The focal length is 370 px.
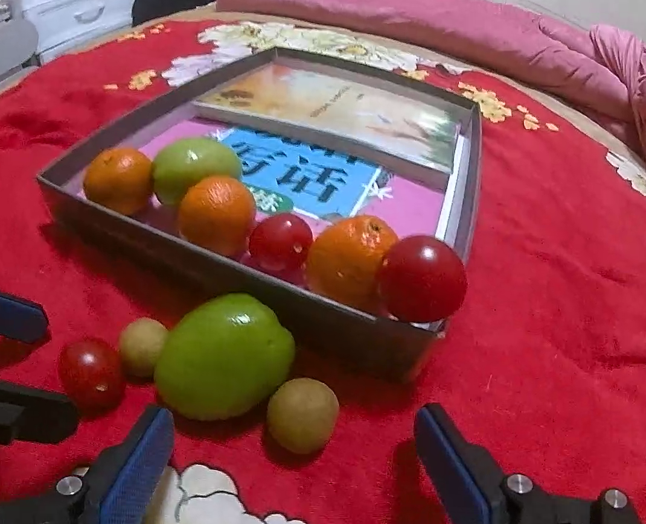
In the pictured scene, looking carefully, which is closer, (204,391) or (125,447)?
(125,447)

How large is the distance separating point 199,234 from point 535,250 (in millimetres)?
194

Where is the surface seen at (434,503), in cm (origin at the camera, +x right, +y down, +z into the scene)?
(4.1, 8.3, 10.5)

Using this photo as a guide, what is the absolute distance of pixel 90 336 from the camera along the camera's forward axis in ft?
0.454

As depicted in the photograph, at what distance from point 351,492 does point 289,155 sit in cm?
20.3

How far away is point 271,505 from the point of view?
0.105m

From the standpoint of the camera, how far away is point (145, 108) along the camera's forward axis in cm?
23.0

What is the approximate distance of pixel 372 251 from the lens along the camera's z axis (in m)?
0.136

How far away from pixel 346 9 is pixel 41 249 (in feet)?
2.264

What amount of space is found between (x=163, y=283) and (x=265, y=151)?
0.124 meters

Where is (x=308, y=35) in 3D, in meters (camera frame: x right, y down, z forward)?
(-0.014, -0.333, 0.467)

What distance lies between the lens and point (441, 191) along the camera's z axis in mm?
240

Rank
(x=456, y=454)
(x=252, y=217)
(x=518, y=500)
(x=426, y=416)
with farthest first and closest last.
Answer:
(x=252, y=217) > (x=426, y=416) > (x=456, y=454) > (x=518, y=500)

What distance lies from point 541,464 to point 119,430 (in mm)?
170

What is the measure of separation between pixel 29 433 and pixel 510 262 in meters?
0.237

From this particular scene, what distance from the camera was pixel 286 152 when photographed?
24.4cm

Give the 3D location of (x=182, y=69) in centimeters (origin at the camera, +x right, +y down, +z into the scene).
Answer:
(-14.6, -21.6, 34.5)

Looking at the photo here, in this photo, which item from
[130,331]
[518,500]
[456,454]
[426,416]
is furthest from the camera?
[130,331]

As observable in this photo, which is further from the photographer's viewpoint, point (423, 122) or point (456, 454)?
point (423, 122)

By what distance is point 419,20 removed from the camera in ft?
1.883

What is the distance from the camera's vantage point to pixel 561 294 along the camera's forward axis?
186mm

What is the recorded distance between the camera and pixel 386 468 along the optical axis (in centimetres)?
11.6

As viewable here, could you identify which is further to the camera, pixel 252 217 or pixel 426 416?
pixel 252 217
